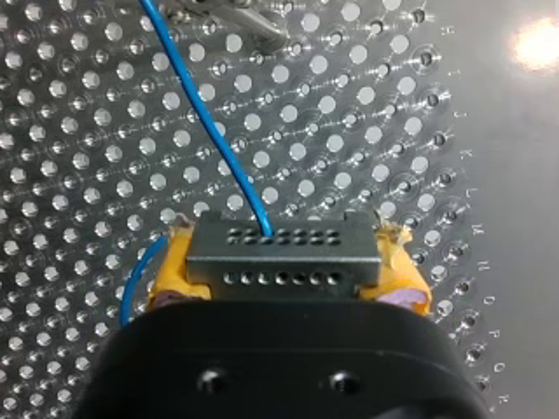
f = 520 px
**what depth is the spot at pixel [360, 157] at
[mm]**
about 275 millimeters

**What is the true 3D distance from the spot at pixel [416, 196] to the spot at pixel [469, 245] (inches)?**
about 1.5 inches

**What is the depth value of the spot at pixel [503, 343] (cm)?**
about 28.7 centimeters

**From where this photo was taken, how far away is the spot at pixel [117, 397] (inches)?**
about 2.9 inches

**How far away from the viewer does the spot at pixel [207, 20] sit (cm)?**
about 26.8 centimeters

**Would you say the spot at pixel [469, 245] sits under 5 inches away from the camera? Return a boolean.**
false

